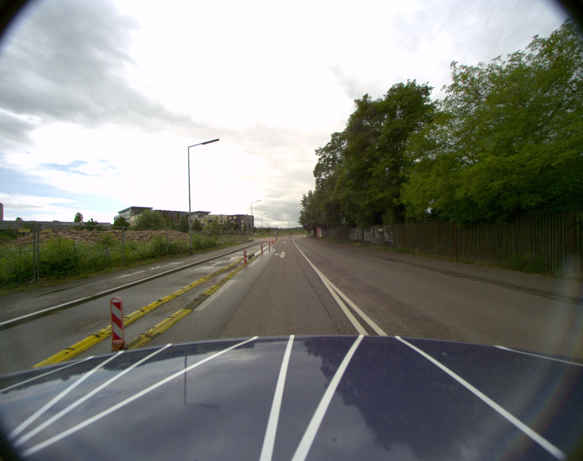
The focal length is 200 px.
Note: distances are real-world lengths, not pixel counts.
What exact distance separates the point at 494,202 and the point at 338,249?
1360 cm

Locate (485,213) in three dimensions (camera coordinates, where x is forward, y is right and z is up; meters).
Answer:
(8.60, 8.11, 0.79)

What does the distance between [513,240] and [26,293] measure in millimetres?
16448

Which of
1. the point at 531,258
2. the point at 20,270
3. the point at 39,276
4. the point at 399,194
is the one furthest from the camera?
the point at 399,194

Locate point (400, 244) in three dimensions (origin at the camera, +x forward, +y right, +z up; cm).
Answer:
(1467, 775, -81)

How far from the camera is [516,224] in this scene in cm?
780

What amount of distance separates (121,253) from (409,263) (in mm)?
14375

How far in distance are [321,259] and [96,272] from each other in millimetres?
11282

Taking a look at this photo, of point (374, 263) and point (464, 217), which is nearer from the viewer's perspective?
point (464, 217)

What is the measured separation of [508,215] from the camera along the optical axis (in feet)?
25.8

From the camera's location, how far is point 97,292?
6.30 metres

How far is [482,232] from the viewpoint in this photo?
29.8 feet

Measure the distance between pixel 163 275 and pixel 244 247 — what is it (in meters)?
16.1

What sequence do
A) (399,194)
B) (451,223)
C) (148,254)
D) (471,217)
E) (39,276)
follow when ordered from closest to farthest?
(39,276) < (471,217) < (451,223) < (148,254) < (399,194)

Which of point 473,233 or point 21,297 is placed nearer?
point 21,297

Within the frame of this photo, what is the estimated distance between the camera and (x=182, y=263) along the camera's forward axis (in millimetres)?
11946

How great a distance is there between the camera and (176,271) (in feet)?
31.5

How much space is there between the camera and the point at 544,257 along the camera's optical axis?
276 inches

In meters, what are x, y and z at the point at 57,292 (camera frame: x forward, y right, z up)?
(6.23, -7.16, -1.80)

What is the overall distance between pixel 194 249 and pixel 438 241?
1756cm

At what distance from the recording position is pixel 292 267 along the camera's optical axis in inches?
407

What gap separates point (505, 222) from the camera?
316 inches

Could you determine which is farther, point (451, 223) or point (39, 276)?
point (451, 223)
